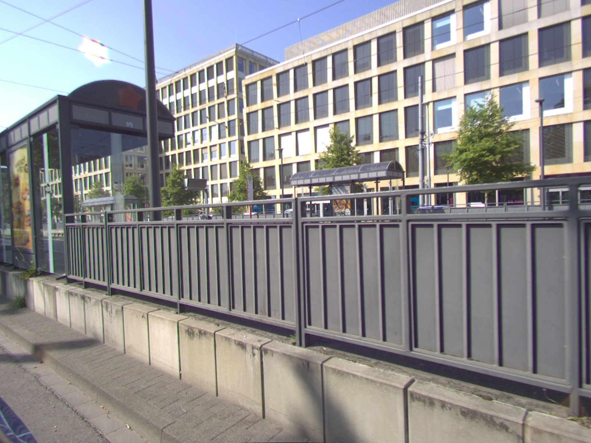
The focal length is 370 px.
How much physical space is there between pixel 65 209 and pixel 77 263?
2.20 meters

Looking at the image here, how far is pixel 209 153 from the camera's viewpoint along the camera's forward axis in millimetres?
72181

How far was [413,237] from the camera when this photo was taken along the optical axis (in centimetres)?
189

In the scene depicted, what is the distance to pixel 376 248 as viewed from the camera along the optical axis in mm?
13794

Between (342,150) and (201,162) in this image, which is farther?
(201,162)

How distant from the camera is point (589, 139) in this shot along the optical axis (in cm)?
2769

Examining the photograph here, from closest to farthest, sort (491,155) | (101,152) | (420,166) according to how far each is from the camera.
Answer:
(101,152) < (491,155) < (420,166)

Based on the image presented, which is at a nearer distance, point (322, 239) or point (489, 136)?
point (322, 239)

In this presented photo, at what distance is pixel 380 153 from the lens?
3799 centimetres

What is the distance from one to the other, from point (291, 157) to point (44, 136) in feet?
131

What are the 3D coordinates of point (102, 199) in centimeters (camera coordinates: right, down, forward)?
(-3409, -380, 6433)

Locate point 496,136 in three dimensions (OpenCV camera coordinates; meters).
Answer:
(13.91, -5.75, 25.87)

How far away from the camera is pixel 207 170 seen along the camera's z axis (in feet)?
236

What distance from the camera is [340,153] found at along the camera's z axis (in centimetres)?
3262

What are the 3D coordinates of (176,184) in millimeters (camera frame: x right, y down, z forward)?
(-15617, -4728, 48006)

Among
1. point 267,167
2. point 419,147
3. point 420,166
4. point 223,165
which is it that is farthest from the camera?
point 223,165

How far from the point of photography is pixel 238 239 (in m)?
18.6

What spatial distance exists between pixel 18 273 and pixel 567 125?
34.7 meters

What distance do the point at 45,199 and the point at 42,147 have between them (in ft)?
2.53

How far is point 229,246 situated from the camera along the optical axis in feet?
58.0

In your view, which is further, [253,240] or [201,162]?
[201,162]

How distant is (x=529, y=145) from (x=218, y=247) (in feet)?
86.5

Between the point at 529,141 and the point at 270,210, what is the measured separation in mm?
33706
